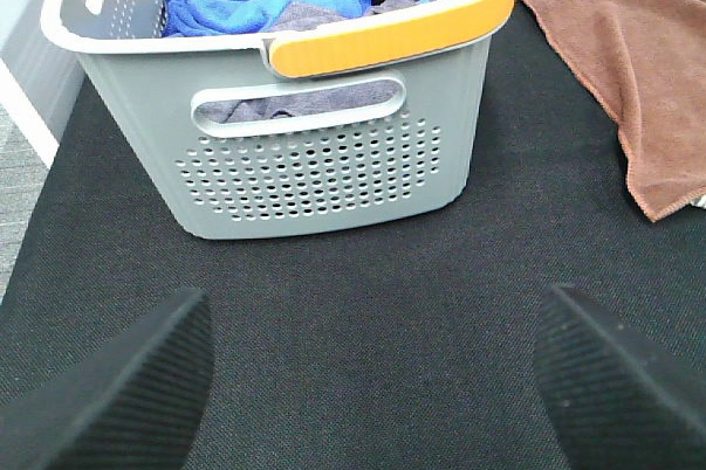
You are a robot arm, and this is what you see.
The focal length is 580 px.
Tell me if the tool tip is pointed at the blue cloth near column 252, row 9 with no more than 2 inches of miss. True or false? false
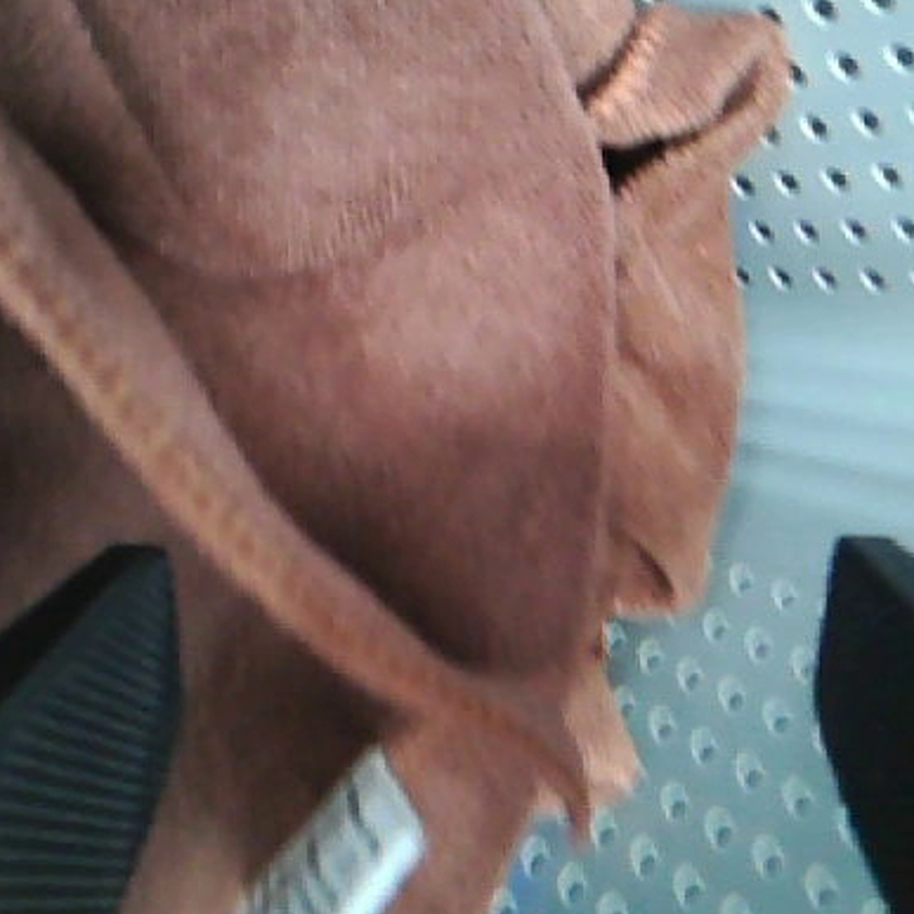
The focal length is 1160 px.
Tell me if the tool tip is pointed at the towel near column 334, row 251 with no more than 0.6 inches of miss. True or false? false
